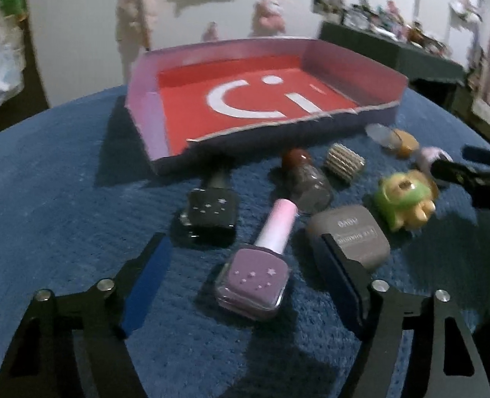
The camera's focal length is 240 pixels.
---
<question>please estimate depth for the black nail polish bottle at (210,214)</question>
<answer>144 millimeters</answer>
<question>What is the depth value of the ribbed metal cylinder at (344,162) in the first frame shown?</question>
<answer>178 millimeters</answer>
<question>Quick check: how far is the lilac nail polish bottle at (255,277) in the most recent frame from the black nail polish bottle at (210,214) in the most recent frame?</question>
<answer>49 millimeters</answer>
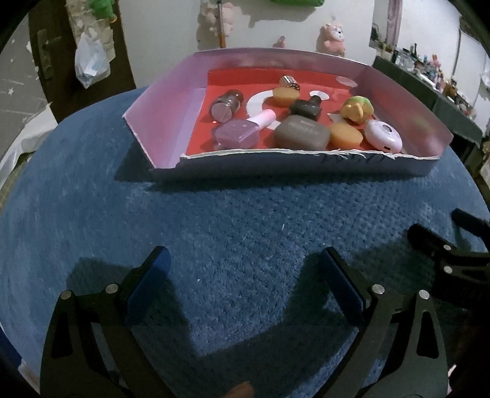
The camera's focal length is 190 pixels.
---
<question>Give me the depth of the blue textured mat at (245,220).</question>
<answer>128 millimeters</answer>
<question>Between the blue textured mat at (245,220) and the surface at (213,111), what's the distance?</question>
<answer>132 millimeters</answer>
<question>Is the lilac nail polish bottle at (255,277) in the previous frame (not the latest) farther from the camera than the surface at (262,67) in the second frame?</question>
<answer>nope</answer>
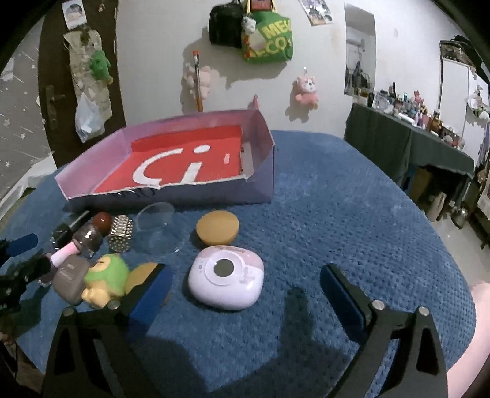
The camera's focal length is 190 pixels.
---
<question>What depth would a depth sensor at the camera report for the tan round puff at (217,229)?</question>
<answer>157 millimeters</answer>
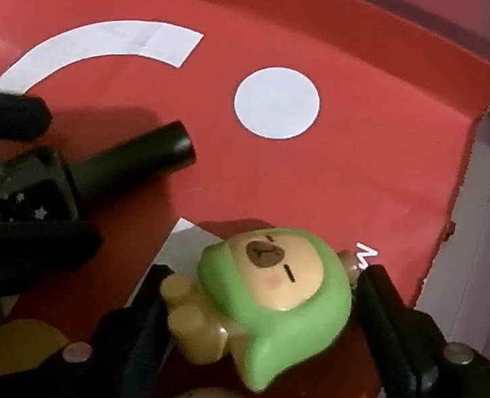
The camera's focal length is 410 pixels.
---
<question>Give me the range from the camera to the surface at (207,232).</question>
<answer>136 millimeters</answer>
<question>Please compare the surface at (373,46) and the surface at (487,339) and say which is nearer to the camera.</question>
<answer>the surface at (487,339)</answer>
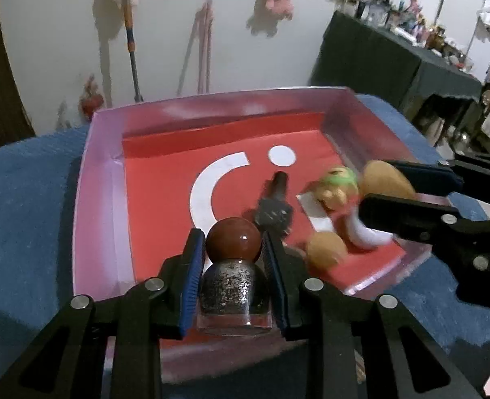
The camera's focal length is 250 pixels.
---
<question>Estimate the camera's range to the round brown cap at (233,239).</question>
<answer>106 millimeters</answer>
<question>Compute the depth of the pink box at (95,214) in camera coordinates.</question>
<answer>168 millimeters</answer>
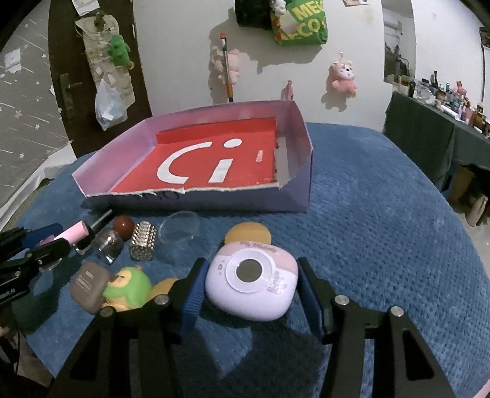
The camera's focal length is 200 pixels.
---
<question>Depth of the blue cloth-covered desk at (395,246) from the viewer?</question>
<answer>141 millimeters</answer>
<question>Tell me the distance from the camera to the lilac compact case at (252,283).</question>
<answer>92 millimeters</answer>
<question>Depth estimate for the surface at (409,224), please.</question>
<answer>157 millimeters</answer>
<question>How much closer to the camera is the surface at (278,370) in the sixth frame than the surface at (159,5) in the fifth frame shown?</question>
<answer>750 millimeters</answer>
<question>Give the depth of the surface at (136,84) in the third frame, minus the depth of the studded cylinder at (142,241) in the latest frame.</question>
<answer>849 millimeters</answer>
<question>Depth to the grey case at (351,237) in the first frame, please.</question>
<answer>131 millimeters</answer>
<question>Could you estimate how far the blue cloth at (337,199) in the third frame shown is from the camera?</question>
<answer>209 millimeters</answer>
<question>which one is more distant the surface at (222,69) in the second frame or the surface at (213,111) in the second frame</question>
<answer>the surface at (222,69) in the second frame</answer>
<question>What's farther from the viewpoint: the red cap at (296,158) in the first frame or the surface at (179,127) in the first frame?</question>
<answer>the surface at (179,127) in the first frame</answer>
